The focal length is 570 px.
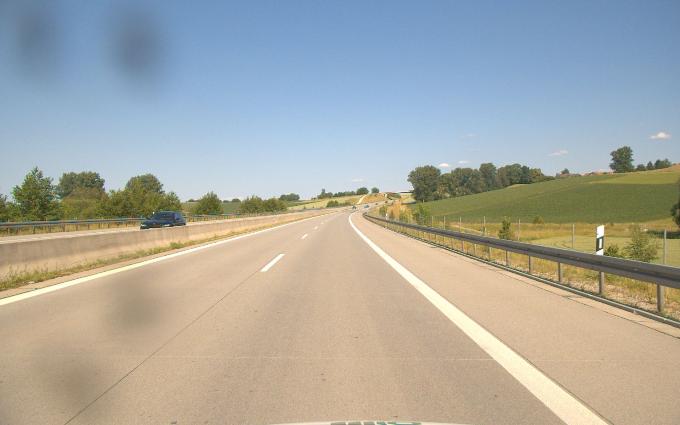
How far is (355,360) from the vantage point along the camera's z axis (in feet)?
19.5

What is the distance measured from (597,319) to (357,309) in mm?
3573

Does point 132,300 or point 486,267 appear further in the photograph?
point 486,267

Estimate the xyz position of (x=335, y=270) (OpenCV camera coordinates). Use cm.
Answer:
(-26, 154, 1498)

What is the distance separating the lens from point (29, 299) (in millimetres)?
9807

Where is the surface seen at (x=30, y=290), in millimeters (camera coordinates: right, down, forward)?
(-5881, 1452, 10664)

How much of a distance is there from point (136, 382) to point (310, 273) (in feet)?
30.1

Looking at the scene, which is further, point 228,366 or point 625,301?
point 625,301

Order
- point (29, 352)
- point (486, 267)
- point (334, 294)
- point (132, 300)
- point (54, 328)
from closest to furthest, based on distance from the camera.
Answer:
point (29, 352), point (54, 328), point (132, 300), point (334, 294), point (486, 267)

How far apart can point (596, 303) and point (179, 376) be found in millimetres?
7593

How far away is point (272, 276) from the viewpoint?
13547 mm

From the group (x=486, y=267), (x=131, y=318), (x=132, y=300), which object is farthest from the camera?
(x=486, y=267)

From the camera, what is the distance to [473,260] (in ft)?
61.6

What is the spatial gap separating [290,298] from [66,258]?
7.11m

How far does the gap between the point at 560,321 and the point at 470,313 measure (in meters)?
1.31

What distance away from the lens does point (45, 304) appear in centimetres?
925

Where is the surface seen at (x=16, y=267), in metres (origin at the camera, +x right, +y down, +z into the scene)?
(-6.77, 1.16, 11.77)

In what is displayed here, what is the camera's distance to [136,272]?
14.0m

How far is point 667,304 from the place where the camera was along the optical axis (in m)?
9.76

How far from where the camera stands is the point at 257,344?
21.6 ft

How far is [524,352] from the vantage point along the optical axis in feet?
20.9

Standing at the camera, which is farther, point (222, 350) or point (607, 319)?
point (607, 319)

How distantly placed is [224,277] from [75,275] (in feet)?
11.5
